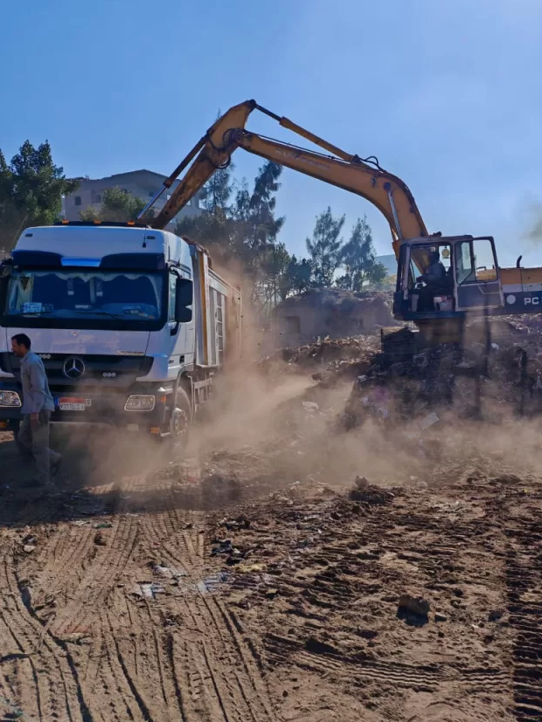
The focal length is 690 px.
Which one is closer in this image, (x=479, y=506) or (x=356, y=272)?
(x=479, y=506)

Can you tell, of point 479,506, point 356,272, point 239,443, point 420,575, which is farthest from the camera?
point 356,272

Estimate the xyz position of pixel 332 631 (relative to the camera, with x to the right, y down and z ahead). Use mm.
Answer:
(384, 1683, 4330)

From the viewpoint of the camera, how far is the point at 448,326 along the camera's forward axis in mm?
13320

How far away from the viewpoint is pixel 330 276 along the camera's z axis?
5558 centimetres

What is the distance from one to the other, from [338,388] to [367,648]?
10.1 meters

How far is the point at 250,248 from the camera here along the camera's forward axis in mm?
43006

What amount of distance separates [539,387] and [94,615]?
893 cm

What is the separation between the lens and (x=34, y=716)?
3.40 meters

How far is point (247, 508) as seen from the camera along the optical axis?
7339 millimetres

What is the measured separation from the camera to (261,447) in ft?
34.6

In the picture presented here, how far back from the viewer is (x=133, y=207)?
107ft

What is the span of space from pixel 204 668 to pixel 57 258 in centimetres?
646

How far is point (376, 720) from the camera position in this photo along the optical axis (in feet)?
11.1

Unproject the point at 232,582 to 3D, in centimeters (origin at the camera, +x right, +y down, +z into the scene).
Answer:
(-29, 164, 513)

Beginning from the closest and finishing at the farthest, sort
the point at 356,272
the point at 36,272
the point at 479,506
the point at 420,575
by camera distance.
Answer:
1. the point at 420,575
2. the point at 479,506
3. the point at 36,272
4. the point at 356,272

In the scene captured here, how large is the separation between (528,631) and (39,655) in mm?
2943

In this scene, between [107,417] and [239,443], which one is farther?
[239,443]

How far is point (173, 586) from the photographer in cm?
509

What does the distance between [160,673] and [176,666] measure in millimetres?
109

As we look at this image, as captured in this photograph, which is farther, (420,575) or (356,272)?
(356,272)

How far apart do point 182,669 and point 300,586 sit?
1381mm

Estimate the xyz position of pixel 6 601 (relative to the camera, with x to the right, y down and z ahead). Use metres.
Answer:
(-1.84, 1.68, 4.86)
